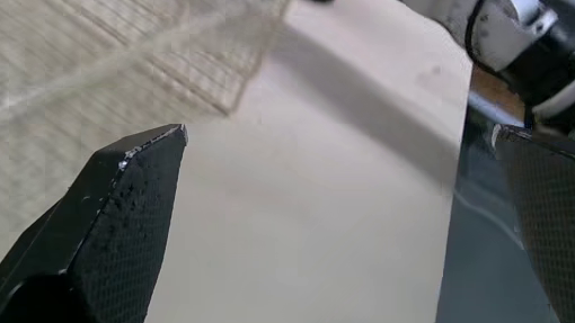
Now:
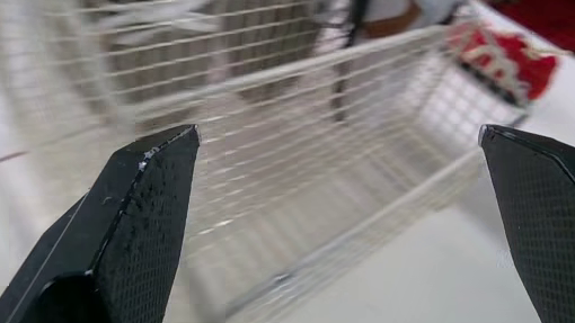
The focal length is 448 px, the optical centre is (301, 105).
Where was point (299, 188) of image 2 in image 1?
[21, 110]
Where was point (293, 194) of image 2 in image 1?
[11, 118]
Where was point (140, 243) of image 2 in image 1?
on the gripper
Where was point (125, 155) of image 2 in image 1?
on the gripper
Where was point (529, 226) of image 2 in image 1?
on the gripper
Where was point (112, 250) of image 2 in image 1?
on the gripper
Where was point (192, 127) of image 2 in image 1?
on the gripper
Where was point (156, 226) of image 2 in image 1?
on the gripper
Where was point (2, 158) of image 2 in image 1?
out of view
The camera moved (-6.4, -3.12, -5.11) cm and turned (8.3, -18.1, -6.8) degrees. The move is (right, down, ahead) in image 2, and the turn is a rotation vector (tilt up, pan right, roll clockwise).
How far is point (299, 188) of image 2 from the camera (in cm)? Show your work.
Same point in image 1: (21, 110)
Lens distortion: small
With the camera's turn undone = (21, 110) rotated by (-8.3, 18.1, 6.8) degrees = (186, 149)
Parallax in x = 186 - 299 = -113 px
Pixels from centre = 186 - 301 = -115 px
Depth = (focal length × move right - pixels from centre × move ahead) / parallax = (448 × (-6.4) - (-115) × (-5.11)) / (-113) = (-2867.2 - 587.65) / (-113) = -3454.85 / (-113) = 30.6 cm
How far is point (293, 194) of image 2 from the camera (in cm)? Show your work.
Same point in image 1: (11, 118)
Lens distortion: small
With the camera's turn undone = (11, 118) rotated by (-8.3, 18.1, 6.8) degrees = (178, 155)
Parallax in x = 178 - 293 = -115 px
Pixels from centre = 178 - 301 = -123 px
Depth = (focal length × move right - pixels from centre × move ahead) / parallax = (448 × (-6.4) - (-123) × (-5.11)) / (-115) = (-2867.2 - 628.53) / (-115) = -3495.73 / (-115) = 30.4 cm
